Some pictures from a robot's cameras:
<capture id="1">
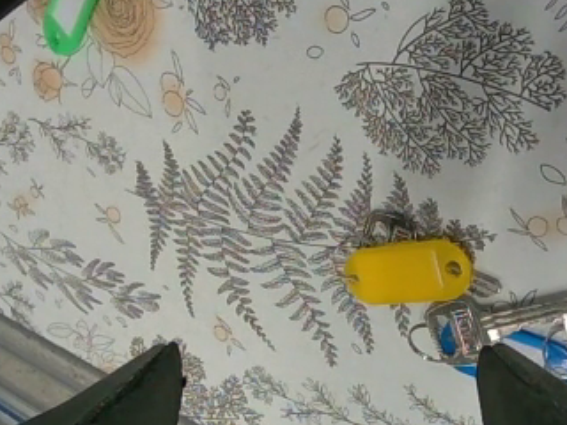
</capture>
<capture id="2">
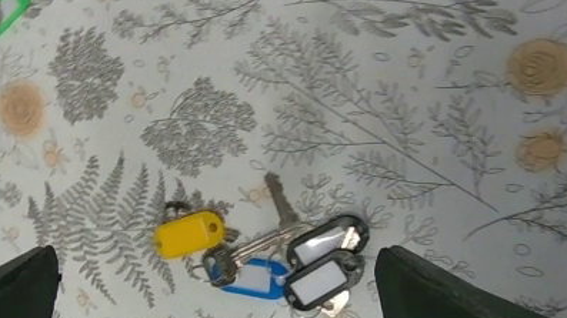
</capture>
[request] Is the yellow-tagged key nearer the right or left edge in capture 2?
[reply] left
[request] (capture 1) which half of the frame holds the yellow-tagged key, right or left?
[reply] right
